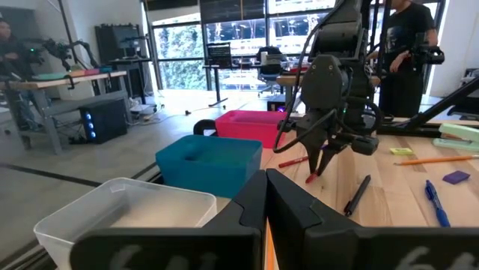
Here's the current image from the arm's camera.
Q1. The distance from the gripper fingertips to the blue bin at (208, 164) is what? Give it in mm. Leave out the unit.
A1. 307

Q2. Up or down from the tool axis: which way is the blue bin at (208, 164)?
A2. down

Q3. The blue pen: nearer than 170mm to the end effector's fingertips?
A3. no

